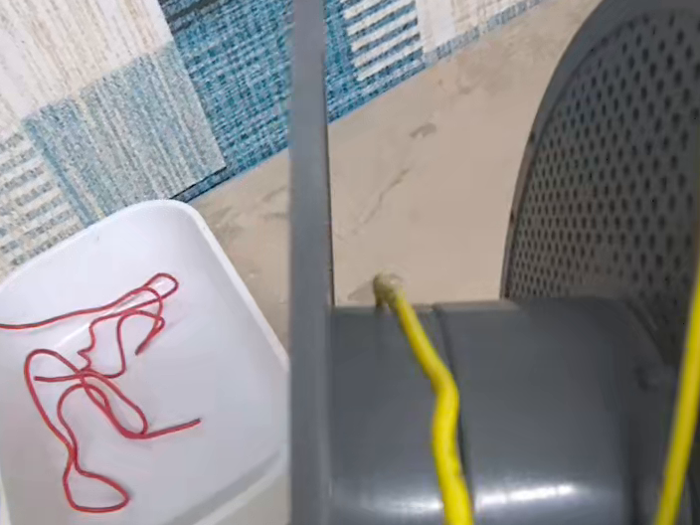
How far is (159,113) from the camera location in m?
0.56

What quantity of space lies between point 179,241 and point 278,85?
190mm

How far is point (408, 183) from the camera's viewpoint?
0.53m

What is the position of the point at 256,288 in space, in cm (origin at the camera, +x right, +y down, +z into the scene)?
(-7.0, 2.0, 48.4)

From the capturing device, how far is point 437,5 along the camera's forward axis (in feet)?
2.09

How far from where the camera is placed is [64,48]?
505mm

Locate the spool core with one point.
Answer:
[537, 496]

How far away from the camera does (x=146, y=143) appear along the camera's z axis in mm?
566

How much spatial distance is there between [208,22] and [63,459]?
328 mm

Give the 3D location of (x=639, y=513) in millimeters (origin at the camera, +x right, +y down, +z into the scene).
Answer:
(47, 39, 106)

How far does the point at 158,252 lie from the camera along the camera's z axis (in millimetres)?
480

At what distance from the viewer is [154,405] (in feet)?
1.39

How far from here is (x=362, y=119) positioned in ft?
1.96
